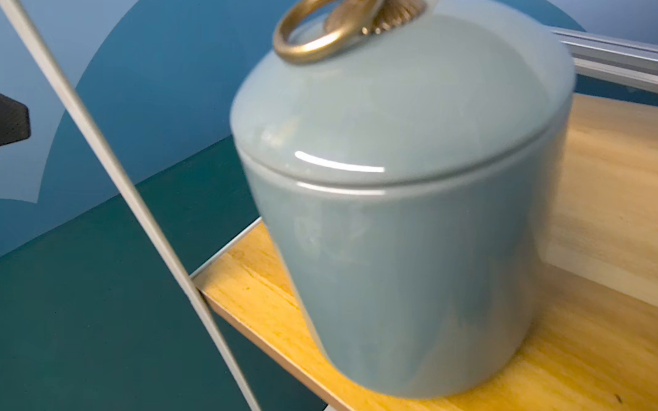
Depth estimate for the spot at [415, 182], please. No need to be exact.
~8 cm
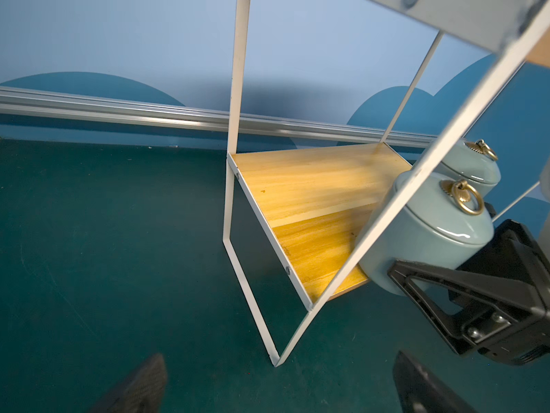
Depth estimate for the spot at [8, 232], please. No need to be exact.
~32 cm
